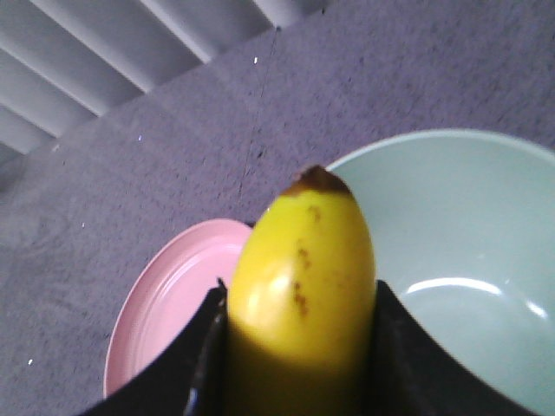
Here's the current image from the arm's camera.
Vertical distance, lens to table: 27 centimeters
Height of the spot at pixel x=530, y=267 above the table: 3 centimeters
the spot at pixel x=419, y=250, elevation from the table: 3 centimeters
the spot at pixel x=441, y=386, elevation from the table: 20 centimeters
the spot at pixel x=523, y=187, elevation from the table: 8 centimeters
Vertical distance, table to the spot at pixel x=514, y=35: 0 centimeters
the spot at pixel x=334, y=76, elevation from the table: 0 centimeters
